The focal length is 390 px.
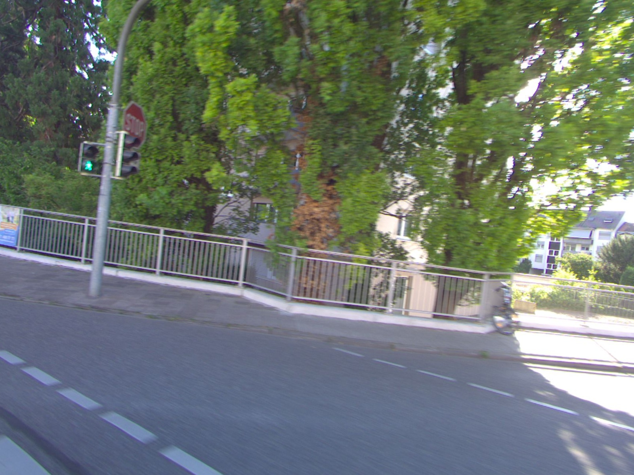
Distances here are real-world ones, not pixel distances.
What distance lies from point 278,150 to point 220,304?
139 inches

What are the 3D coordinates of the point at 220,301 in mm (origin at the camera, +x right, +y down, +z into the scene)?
(-2080, 1349, 8518)

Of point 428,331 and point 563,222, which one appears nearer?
point 428,331

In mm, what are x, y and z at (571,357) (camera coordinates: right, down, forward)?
(5051, 2281, 7514)

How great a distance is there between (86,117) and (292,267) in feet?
68.3

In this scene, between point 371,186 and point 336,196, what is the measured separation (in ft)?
2.66

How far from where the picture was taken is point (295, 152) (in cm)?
913

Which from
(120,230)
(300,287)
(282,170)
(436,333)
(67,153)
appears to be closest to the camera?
(436,333)

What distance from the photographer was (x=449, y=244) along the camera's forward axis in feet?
29.4

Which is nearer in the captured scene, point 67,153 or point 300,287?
point 300,287

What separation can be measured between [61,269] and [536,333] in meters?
11.8

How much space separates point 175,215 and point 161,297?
218 cm

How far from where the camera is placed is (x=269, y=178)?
9.00 metres

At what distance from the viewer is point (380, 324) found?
26.8 ft

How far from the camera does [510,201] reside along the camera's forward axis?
398 inches

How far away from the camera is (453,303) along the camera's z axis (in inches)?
414

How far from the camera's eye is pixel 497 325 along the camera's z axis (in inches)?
352

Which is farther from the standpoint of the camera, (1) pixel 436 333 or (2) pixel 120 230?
(2) pixel 120 230

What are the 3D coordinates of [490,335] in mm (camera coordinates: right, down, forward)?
(3822, 2070, 8427)

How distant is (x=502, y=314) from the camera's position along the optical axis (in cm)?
875

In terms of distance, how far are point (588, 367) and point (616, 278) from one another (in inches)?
2114

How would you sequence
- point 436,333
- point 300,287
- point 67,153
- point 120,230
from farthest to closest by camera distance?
point 67,153 → point 120,230 → point 300,287 → point 436,333

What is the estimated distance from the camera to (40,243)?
41.2 ft
